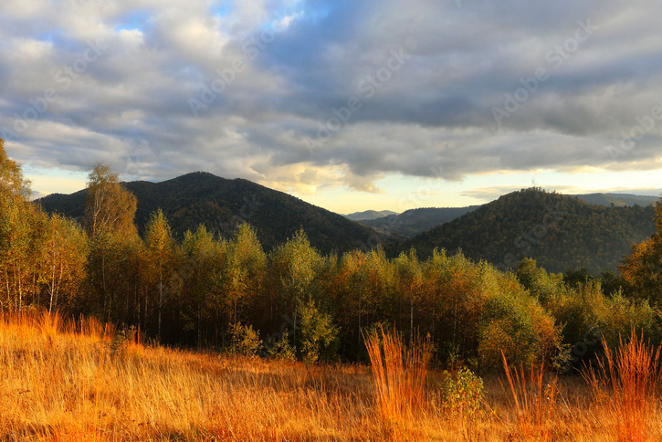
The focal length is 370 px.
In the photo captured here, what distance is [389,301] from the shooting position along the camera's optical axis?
1194 inches

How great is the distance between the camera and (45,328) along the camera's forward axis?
25.9 feet

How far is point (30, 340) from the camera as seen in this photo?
755cm

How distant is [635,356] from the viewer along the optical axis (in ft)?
13.3

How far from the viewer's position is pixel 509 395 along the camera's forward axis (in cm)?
1101

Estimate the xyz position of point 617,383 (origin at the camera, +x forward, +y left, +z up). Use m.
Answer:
(4.52, -3.29, -1.92)

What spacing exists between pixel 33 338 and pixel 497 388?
585 inches

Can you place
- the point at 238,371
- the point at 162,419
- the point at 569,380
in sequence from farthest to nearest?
the point at 569,380
the point at 238,371
the point at 162,419

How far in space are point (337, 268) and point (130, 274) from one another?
16.9 meters

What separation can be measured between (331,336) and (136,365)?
809 inches

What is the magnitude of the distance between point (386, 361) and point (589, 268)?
9159cm

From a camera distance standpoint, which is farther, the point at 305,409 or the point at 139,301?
the point at 139,301

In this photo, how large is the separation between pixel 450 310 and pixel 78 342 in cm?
2669

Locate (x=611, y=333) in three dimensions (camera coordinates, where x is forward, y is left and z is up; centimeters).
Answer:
(2537, -1790, -748)

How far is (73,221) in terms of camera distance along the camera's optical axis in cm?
2481

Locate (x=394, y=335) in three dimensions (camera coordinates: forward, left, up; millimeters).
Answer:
(5514, -924, -1742)

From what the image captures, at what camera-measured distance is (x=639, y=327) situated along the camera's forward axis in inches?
935

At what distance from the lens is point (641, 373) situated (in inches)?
163

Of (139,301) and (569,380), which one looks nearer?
(569,380)

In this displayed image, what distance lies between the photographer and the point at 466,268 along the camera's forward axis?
99.3ft

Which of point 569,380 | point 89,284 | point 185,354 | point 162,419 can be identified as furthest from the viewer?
point 89,284

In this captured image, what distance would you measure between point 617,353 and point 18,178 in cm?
3222

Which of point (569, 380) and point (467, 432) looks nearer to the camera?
point (467, 432)
